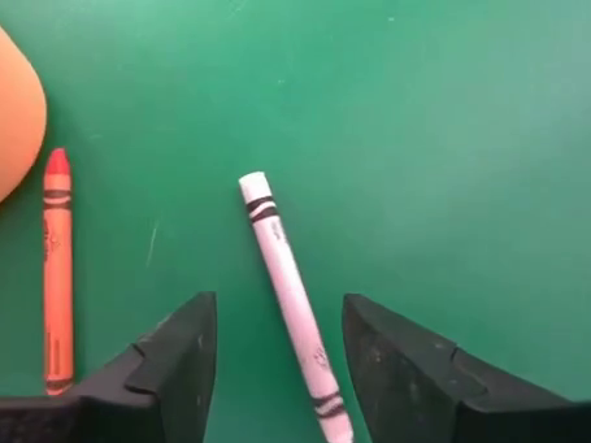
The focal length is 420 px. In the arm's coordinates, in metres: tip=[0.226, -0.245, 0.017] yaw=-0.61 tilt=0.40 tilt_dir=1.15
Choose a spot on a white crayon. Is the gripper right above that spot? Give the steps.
White crayon: at (292, 302)
Where the gripper would land: (281, 303)
Gap right in the image: about 0.004 m
Gap up in the image: about 0.001 m
Image right, in the arm's axes = (cos(yaw), sin(yaw)) = (cos(-0.61), sin(-0.61)) = (0.820, -0.573)
Image up, in the arm's axes = (-sin(yaw), cos(yaw)) = (0.573, 0.820)
Move = gap right * image right + gap up * image up = 0.004 * (0.820, -0.573) + 0.001 * (0.573, 0.820) = (0.004, -0.001) m
New position = tip + move = (0.226, -0.245) + (0.004, -0.001) = (0.230, -0.246) m
Length of the move = sqrt(0.004^2 + (-0.001)^2) = 0.004 m
Lined up (within 0.02 m)? 0.004 < 0.02, so yes
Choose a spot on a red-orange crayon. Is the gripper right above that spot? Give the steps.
Red-orange crayon: at (56, 265)
Where the gripper would land: (281, 303)
Gap right in the image: about -0.072 m
Gap up in the image: about 0.012 m
Image right, in the arm's axes = (cos(yaw), sin(yaw)) = (cos(-0.61), sin(-0.61)) = (0.820, -0.573)
Image up, in the arm's axes = (-sin(yaw), cos(yaw)) = (0.573, 0.820)
Move = gap right * image right + gap up * image up = -0.072 * (0.820, -0.573) + 0.012 * (0.573, 0.820) = (-0.052, 0.051) m
New position = tip + move = (0.226, -0.245) + (-0.052, 0.051) = (0.174, -0.194) m
Length of the move = sqrt((-0.052)^2 + 0.051^2) = 0.073 m
Lined up (within 0.02 m)? 0.073 >= 0.02, so no
